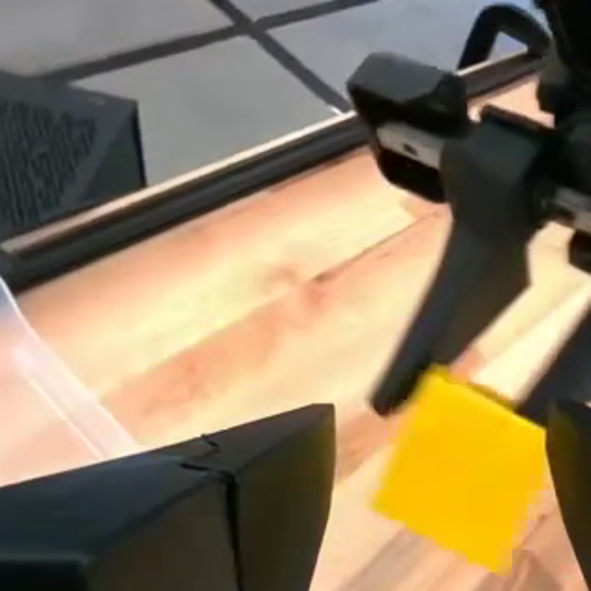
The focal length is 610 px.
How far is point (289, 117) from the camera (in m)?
1.949
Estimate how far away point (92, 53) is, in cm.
192.4
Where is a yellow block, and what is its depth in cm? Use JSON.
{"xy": [462, 484], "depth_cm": 12.8}
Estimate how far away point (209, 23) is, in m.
2.170
